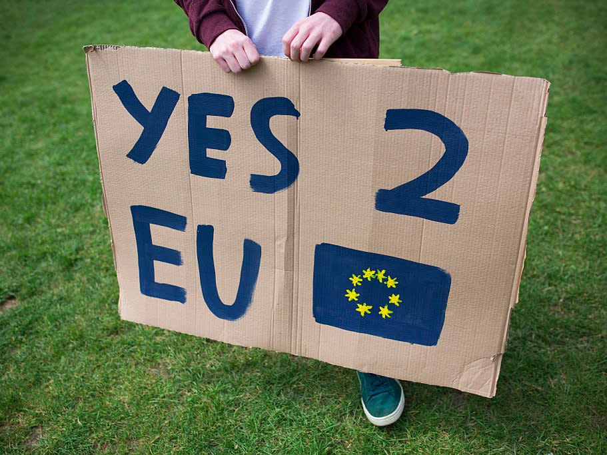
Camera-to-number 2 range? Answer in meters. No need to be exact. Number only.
1.6
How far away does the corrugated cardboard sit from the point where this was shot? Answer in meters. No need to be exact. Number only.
1.7
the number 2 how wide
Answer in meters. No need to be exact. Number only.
0.2
